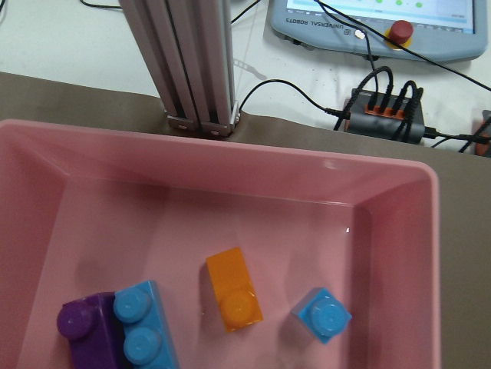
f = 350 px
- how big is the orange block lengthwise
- 6.3 cm
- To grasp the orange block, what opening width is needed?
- 3.2 cm
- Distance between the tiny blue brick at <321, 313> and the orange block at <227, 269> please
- 8.6 cm
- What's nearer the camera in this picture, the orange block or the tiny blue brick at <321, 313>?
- the tiny blue brick
